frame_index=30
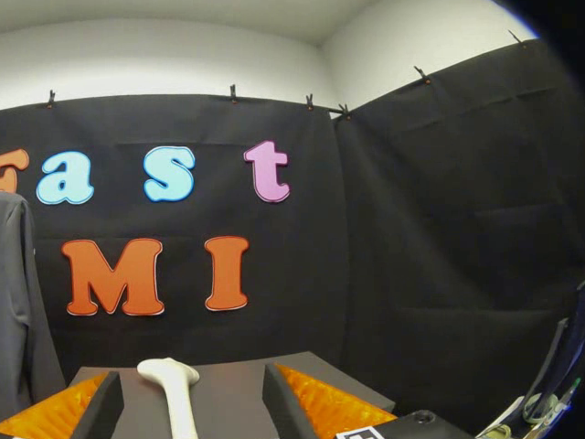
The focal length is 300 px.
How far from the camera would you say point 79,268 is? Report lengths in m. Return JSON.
{"estimate_m": 0.814}
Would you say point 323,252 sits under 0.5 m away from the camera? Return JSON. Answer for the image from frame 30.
{"estimate": false}
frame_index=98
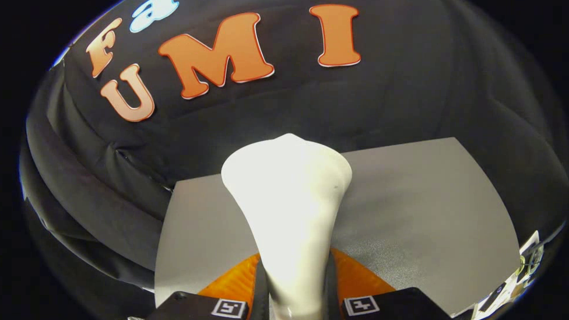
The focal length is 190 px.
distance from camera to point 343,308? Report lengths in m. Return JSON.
{"estimate_m": 0.055}
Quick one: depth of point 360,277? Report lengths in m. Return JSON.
{"estimate_m": 0.085}
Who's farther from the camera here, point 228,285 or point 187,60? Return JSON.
{"estimate": "point 187,60"}
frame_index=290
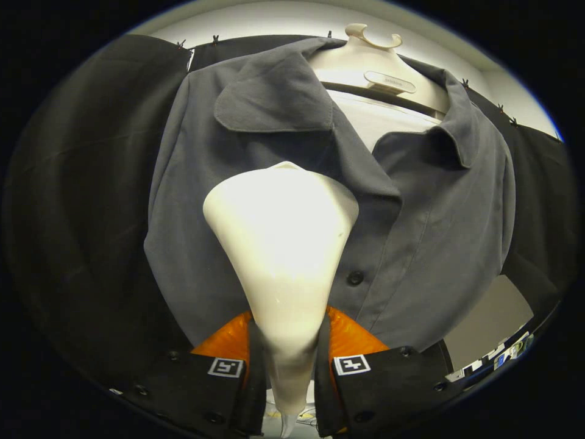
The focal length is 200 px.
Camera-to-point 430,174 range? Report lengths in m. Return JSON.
{"estimate_m": 0.176}
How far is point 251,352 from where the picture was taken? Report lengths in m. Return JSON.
{"estimate_m": 0.076}
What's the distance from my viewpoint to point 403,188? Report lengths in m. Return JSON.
{"estimate_m": 0.178}
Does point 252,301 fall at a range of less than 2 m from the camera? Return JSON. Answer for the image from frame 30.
{"estimate": true}
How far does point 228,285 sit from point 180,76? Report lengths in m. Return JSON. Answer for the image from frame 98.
{"estimate_m": 0.750}
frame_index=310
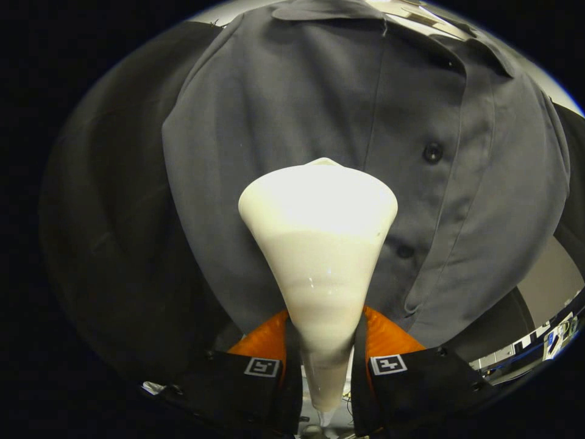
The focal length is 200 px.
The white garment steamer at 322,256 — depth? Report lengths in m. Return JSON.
{"estimate_m": 0.103}
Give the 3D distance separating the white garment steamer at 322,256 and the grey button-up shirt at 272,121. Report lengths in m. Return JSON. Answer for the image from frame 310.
{"estimate_m": 0.136}
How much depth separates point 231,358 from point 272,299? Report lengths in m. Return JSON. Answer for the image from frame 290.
{"estimate_m": 0.034}
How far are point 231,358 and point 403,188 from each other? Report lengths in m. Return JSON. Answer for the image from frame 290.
{"estimate_m": 0.215}
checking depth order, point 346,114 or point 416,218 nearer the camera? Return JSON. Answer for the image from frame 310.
{"estimate": "point 346,114"}
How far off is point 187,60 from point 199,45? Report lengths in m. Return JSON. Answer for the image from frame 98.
{"estimate_m": 0.079}
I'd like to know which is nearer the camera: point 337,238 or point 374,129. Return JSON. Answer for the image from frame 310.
{"estimate": "point 337,238"}
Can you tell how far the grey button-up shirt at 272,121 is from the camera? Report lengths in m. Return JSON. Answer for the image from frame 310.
{"estimate_m": 0.153}
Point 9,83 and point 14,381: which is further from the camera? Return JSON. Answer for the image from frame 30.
{"estimate": "point 9,83"}
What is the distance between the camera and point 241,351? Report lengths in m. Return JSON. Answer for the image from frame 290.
{"estimate_m": 0.076}
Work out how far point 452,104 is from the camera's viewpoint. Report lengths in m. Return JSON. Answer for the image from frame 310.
{"estimate_m": 0.108}
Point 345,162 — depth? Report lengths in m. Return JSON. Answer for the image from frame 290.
{"estimate_m": 0.145}
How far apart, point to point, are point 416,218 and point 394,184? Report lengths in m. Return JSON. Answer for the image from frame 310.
{"estimate_m": 0.047}
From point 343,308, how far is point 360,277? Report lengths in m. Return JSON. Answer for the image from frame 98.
{"estimate_m": 0.036}
